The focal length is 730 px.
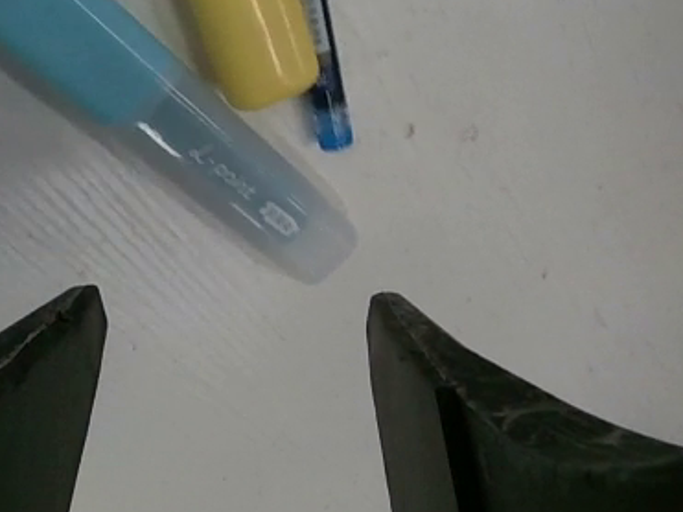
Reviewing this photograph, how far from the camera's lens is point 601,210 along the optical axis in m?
0.251

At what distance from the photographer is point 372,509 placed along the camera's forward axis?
0.285m

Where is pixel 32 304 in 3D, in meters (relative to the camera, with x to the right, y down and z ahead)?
(-0.083, 0.013, 0.187)

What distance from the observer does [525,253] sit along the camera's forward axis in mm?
248

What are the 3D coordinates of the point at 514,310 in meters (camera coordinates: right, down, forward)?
(0.059, 0.019, 0.259)

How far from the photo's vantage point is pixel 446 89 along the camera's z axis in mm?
205

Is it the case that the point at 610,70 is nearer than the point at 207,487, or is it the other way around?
the point at 610,70

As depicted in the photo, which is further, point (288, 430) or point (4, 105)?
point (288, 430)

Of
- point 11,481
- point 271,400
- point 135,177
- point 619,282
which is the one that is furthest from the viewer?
point 619,282

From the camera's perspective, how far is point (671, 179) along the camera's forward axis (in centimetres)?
25.7

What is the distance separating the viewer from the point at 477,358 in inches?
4.22

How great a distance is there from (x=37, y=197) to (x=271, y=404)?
0.342ft

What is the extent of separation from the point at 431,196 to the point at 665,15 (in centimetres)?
8.7

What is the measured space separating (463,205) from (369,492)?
0.120m

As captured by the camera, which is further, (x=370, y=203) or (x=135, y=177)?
(x=370, y=203)

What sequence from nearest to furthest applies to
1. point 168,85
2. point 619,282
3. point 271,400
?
point 168,85 < point 271,400 < point 619,282

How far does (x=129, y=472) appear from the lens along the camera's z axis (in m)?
0.230

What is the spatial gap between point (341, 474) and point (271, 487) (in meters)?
0.027

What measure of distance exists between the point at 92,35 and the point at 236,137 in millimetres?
42

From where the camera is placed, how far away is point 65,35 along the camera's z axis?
5.59 inches

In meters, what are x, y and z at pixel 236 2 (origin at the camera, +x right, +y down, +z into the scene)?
(-0.023, -0.055, 0.154)

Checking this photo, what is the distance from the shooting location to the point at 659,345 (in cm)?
30.0

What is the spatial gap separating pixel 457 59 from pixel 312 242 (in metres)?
0.065
